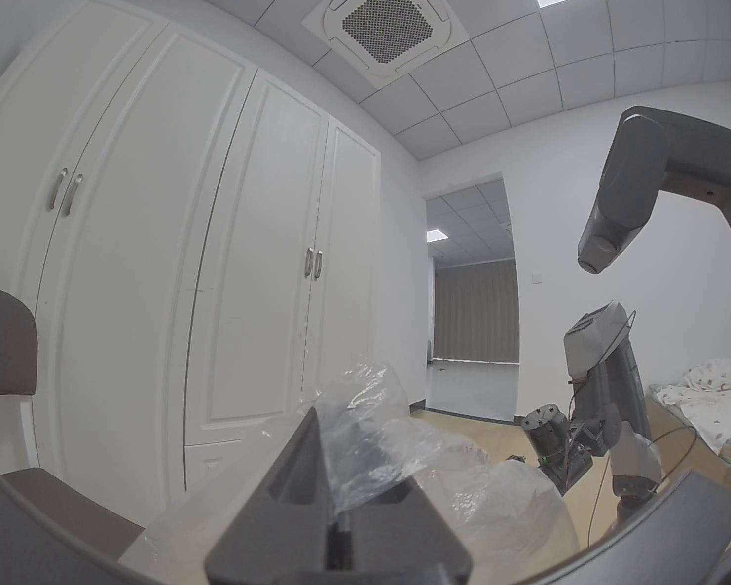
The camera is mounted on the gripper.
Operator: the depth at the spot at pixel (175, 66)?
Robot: 49.7 centimeters.
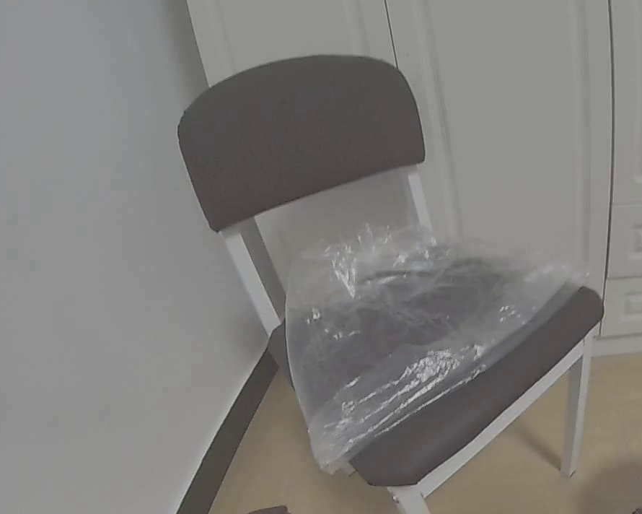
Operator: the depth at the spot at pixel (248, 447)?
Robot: 97.8 centimeters.
